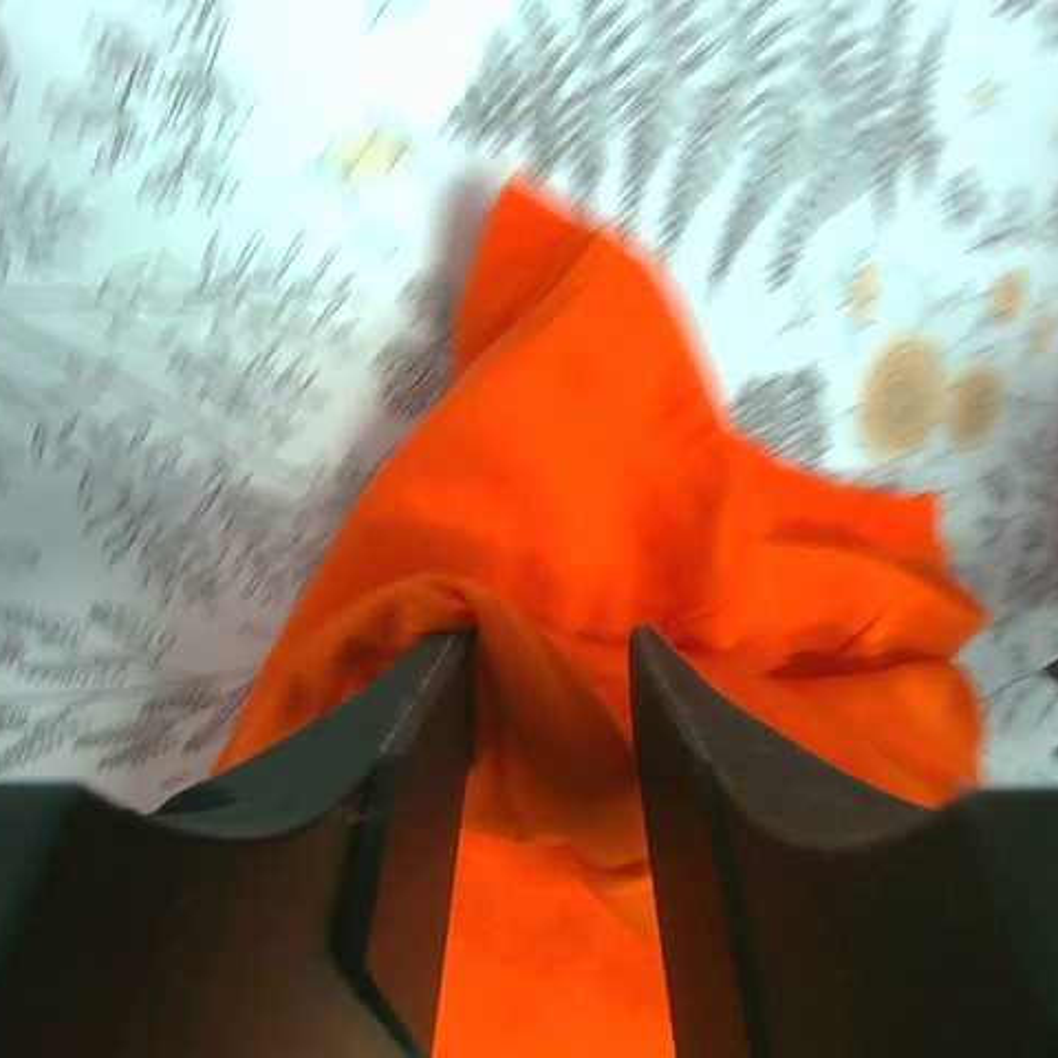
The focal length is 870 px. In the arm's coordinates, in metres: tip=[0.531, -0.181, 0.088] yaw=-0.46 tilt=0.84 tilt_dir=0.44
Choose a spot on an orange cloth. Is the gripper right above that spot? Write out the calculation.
Orange cloth: pixel (578, 501)
Going straight down, the gripper lands at: (545, 641)
Error right in the picture ≈ 0.036 m
Error up in the picture ≈ 0.013 m
Picture right, in the arm's axes = (cos(yaw), sin(yaw)) = (cos(-0.46), sin(-0.46)) = (0.896, -0.444)
Picture up, in the arm's axes = (-sin(yaw), cos(yaw)) = (0.444, 0.896)
Move = error right × picture right + error up × picture up = 0.036 × (0.896, -0.444) + 0.013 × (0.444, 0.896) = (0.038, -0.004) m
Goal = tip + move = (0.531, -0.181) + (0.038, -0.004) = (0.569, -0.185) m
Distance to move = √(0.038² + (-0.004)²) = 0.038 m
Lined up (within 0.02 m)? 0.038 ≥ 0.02, so no
